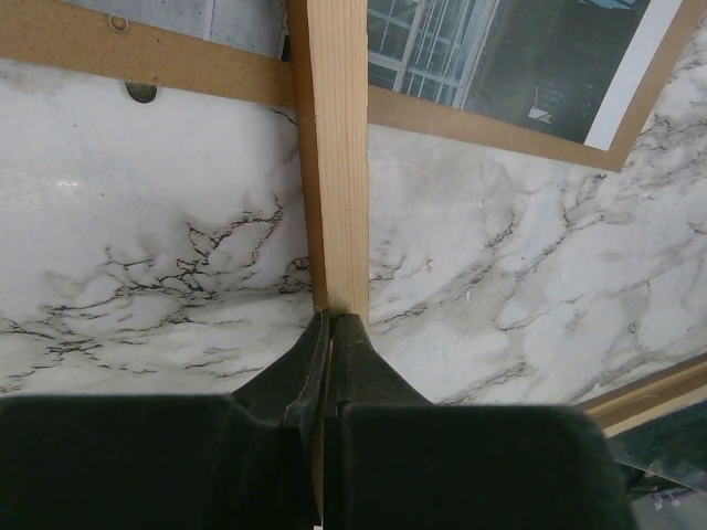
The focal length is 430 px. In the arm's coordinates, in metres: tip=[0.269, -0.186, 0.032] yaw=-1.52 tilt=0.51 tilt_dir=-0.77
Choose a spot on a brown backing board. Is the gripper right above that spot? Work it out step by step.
Brown backing board: pixel (48, 32)
Going straight down, the gripper lands at: (319, 293)
Offset right in the picture ≈ -0.062 m
Offset up in the picture ≈ 0.089 m
Picture right, in the arm's axes = (cos(yaw), sin(yaw)) = (cos(-1.52), sin(-1.52)) = (0.051, -0.999)
Picture up, in the arm's axes = (-sin(yaw), cos(yaw)) = (0.999, 0.051)
Move = offset right · picture right + offset up · picture up = -0.062 · (0.051, -0.999) + 0.089 · (0.999, 0.051) = (0.086, 0.066) m
New position = tip + move = (0.269, -0.186) + (0.086, 0.066) = (0.355, -0.120) m
Length of the move = √(0.086² + 0.066²) = 0.108 m
Lined up (within 0.02 m)? 0.108 ≥ 0.02, so no
